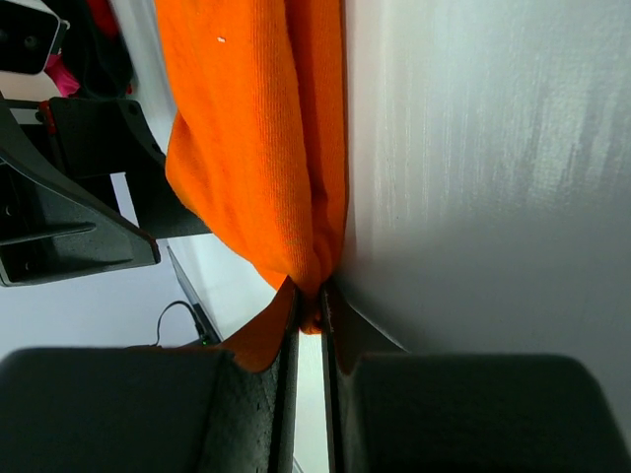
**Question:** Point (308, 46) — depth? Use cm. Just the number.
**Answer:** 9.3

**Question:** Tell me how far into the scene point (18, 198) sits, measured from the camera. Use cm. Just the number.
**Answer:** 19.7

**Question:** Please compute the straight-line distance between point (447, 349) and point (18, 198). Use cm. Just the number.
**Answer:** 21.7

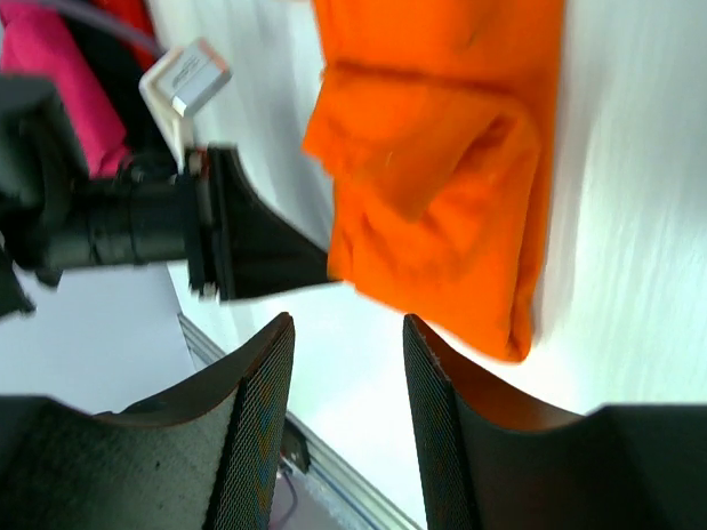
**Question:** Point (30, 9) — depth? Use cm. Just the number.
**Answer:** 39.0

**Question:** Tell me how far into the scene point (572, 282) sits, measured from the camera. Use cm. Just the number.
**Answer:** 20.2

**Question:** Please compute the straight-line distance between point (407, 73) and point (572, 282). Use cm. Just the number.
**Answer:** 12.2

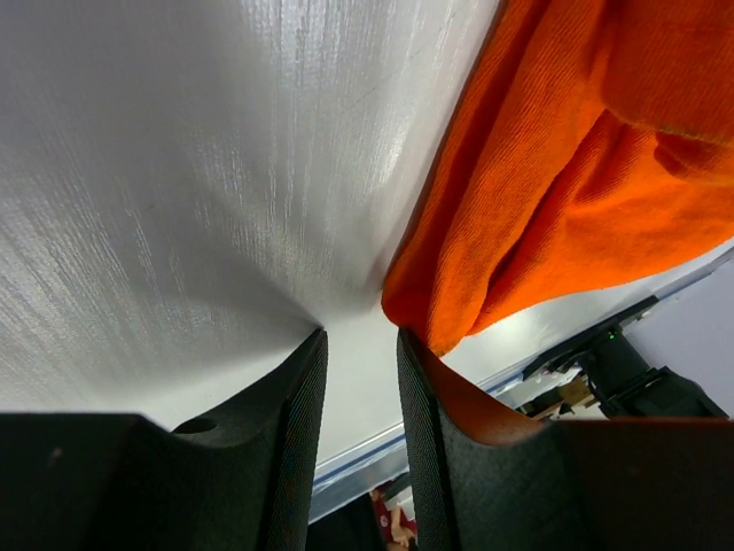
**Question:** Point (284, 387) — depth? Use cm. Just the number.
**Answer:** 9.1

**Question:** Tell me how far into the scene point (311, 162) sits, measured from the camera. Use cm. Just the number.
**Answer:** 7.8

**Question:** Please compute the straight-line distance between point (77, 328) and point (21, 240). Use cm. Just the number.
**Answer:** 2.6

